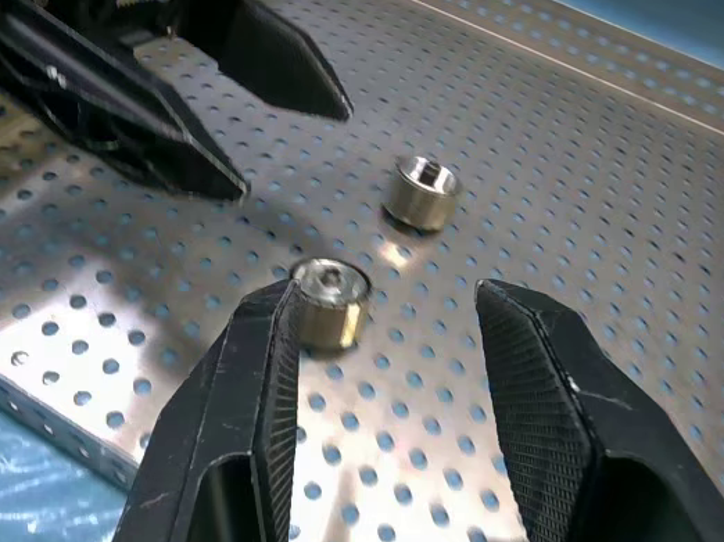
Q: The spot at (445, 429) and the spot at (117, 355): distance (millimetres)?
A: 133 millimetres
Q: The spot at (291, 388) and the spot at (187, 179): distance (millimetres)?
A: 81 millimetres
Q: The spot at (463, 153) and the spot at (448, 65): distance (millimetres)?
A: 92 millimetres
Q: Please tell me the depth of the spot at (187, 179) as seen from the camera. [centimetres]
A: 14.1 centimetres
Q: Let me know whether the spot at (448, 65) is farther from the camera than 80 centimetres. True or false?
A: false
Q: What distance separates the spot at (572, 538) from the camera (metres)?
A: 0.067 metres
